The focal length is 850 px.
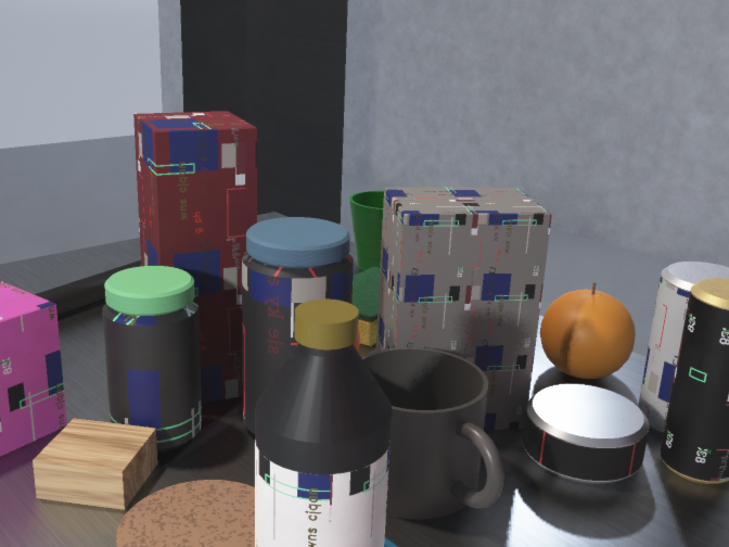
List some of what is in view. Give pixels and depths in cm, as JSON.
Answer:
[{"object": "bottle", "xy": [322, 440], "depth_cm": 38.7}, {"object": "can", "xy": [716, 379], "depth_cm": 54.4}, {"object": "block", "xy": [96, 463], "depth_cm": 52.2}, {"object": "jar", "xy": [153, 353], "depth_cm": 55.3}]

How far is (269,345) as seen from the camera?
56.9cm

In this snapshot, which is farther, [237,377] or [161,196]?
[237,377]

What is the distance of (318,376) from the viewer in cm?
39.2

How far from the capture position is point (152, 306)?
1.787ft

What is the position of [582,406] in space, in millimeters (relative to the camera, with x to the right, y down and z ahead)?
(154, 94, 597)

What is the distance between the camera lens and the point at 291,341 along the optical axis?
56.4 cm

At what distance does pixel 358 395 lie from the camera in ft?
1.301

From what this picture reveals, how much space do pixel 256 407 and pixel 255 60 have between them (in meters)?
1.616

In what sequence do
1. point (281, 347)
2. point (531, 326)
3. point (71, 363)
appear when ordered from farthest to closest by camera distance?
point (71, 363) → point (531, 326) → point (281, 347)

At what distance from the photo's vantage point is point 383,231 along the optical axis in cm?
63.0

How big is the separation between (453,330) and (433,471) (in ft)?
0.378

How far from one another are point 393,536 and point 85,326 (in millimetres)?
395

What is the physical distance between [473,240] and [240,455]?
21.7 cm

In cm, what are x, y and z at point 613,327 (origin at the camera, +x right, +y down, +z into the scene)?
(20.1, 4.3, 67.8)

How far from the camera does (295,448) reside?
39.0 cm

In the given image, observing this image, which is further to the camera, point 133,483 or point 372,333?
point 372,333

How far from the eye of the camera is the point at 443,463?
51.5 centimetres
